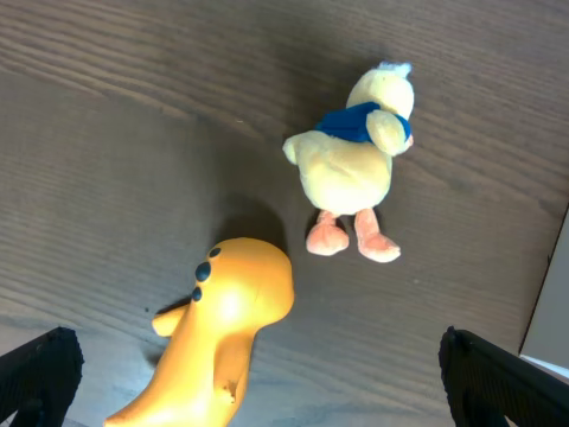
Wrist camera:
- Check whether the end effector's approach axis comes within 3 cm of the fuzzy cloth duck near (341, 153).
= Nope.
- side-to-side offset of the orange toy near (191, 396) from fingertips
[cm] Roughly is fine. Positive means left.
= 4
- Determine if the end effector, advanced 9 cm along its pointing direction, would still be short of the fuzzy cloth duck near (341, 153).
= Yep.
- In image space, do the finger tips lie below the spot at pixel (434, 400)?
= Nope.
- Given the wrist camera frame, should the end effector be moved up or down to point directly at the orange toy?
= down
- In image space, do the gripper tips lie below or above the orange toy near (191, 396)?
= Above.
